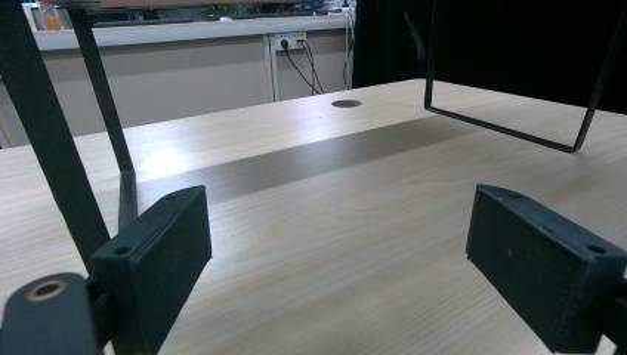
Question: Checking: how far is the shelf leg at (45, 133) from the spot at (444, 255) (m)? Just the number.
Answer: 0.228

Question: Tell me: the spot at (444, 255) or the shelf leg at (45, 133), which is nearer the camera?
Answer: shelf leg at (45, 133)

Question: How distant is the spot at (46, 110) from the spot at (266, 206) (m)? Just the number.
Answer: 0.181

